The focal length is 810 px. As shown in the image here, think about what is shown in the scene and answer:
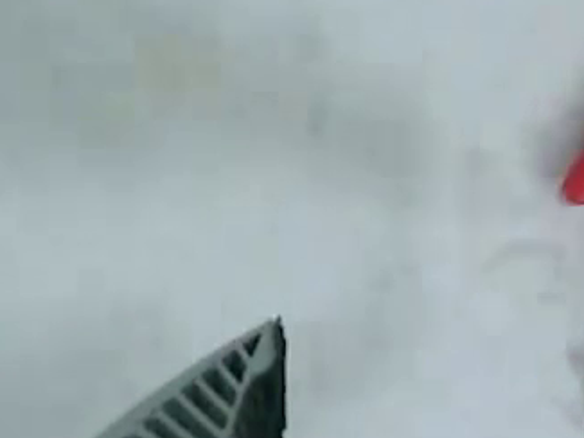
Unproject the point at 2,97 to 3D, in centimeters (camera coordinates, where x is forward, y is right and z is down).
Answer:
(15.1, -5.3, -2.2)

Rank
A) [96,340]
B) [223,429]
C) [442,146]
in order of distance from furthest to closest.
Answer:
[96,340]
[442,146]
[223,429]

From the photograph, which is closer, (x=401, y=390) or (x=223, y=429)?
(x=223, y=429)

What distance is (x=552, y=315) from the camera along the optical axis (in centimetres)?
16.0

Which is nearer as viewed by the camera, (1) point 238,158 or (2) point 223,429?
(2) point 223,429

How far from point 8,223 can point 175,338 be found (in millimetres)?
39

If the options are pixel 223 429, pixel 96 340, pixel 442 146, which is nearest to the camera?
pixel 223 429

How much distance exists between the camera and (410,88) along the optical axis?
0.476 ft

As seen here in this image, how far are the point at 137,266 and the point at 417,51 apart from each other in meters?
0.068

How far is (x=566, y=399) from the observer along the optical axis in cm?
16.6

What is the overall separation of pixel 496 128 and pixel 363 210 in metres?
0.029

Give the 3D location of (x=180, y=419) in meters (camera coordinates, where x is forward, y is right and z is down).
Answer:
(0.102, -0.014, 0.025)

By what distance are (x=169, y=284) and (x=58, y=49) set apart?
0.162 ft

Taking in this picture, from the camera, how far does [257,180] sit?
6.04 inches

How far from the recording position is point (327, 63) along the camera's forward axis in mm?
145

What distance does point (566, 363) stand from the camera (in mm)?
163

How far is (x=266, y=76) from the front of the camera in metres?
0.146

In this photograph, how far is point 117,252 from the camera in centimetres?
16.1

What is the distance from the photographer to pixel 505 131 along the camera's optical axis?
0.482 feet

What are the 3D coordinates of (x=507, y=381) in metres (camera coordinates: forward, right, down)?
(0.166, 0.044, 0.034)

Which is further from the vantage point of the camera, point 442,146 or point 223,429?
point 442,146

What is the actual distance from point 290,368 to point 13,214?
63 millimetres

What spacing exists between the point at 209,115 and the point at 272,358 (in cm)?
5.6
